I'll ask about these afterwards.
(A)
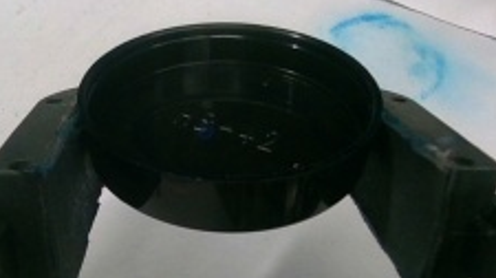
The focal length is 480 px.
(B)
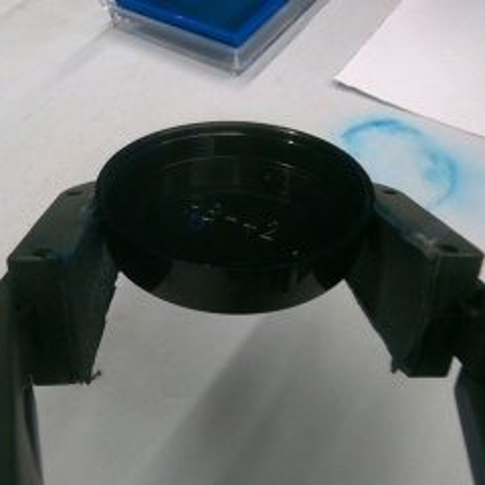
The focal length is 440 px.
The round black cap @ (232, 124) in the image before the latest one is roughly 0.048 metres across.
